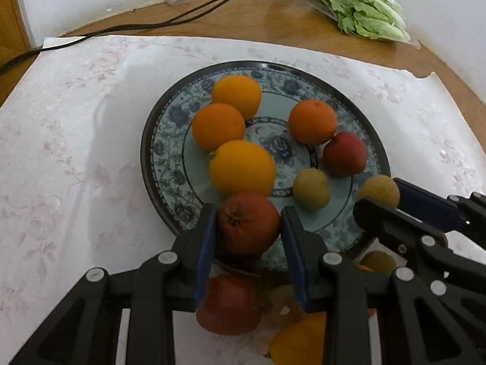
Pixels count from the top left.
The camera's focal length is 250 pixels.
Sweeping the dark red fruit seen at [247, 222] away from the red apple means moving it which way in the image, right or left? left
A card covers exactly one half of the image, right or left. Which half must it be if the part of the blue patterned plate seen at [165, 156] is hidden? left
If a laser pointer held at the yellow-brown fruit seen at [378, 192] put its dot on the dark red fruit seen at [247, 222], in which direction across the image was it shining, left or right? left
